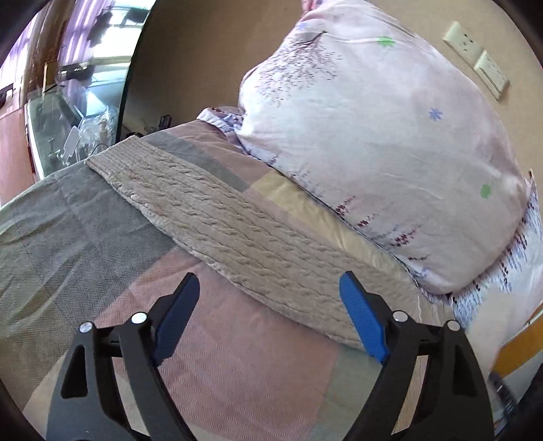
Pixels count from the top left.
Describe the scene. A bed with a cover in muted grey, pink and beige blocks fills most of the view, with floral-patterned pillows against a tan wall. A long beige cloth lies across the bed, and black gripper fingers with blue pads reach in from the bottom.
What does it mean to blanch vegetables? Boil them briefly, then cool in ice water
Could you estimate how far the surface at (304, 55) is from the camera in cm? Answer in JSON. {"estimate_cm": 24.0}
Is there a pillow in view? Yes, a white pillow with a floral pattern is in view.
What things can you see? Bed, patterned pillows, beige cloth strip, wall switches or outlets, gripper fingers
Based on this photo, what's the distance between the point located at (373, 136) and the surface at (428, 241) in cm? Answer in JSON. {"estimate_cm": 15.9}
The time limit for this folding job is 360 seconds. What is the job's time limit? 360 seconds
